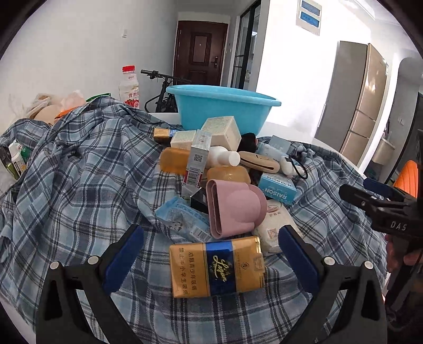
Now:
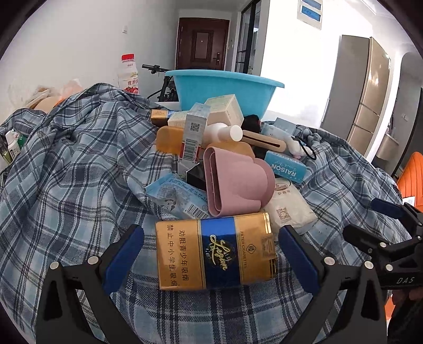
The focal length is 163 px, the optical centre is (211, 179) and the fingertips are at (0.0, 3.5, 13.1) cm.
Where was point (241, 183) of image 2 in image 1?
[237, 209]
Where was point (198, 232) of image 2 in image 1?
[204, 254]
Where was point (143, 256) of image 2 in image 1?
[156, 270]
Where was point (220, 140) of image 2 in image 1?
[220, 164]
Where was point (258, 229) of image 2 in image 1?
[250, 250]
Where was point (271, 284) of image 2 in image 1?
[261, 291]
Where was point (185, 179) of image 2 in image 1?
[189, 200]
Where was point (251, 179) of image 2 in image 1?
[247, 205]
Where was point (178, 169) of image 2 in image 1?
[182, 191]
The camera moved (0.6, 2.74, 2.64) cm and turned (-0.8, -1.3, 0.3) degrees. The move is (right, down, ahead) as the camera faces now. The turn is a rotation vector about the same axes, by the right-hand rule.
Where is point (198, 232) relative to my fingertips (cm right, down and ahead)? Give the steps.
In image 1: (204, 254)
Lens distortion: too large to triangulate
Estimated depth ≈ 11.0 cm
Right of the camera ≈ -0.9 cm
Down from the camera ≈ 3.8 cm
From the fingertips = (right, down, depth) − fingertips = (-0.9, 3.8, 11.0) − (0.0, 3.5, 13.1) = (-0.9, 0.3, -2.1) cm
Between the fingers? yes
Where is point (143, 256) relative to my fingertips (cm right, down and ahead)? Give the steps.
In image 1: (156, 270)
Lens distortion: large, but it has little effect on this depth
Corrected for the turn = (156, 270) rotated by (0.8, 1.3, -0.3) degrees = (161, 267)
Disparity in x = 161 − 143 = 18 px
Pixels from centre = 161 − 211 = -50 px
Depth = (focal length × move right − pixels from centre × move ahead) ÷ disparity = (163 × 0.6 − (-50) × 2.64) ÷ 18 = (97.8 − (-132)) ÷ 18 = 229.8 ÷ 18 = 12.8 cm
Right of the camera ≈ -6.3 cm
Down from the camera ≈ 7.1 cm
From the fingertips = (right, down, depth) − fingertips = (-6.3, 7.1, 12.8) − (0.0, 3.5, 13.1) = (-6.3, 3.6, -0.3) cm
Between the fingers? no
